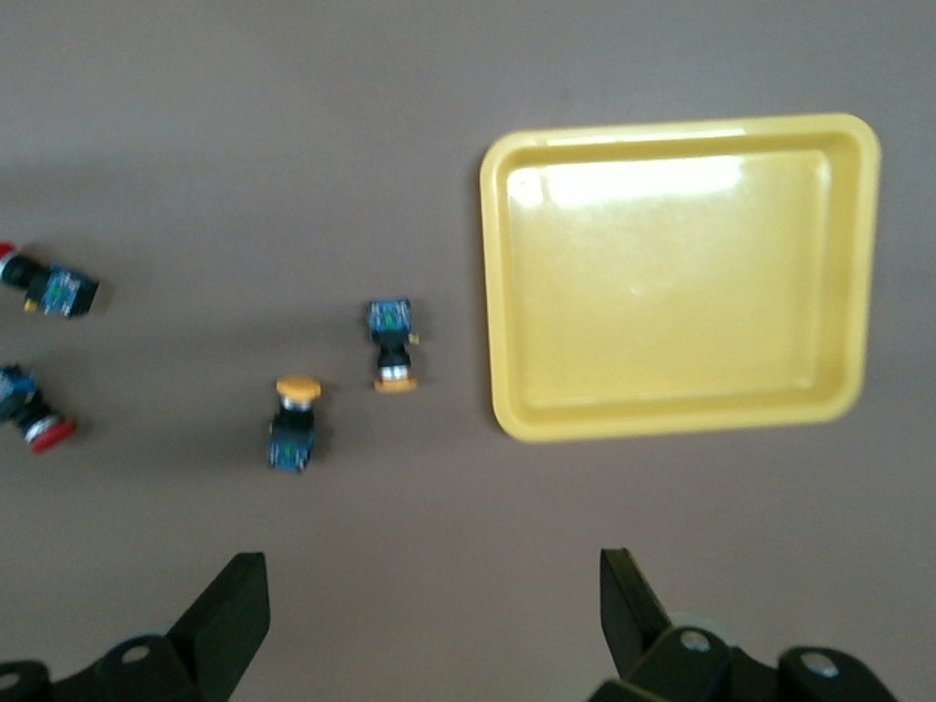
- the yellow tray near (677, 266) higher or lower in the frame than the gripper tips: higher
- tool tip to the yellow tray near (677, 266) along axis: 35.4 cm
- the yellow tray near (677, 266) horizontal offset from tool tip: right by 19.9 cm
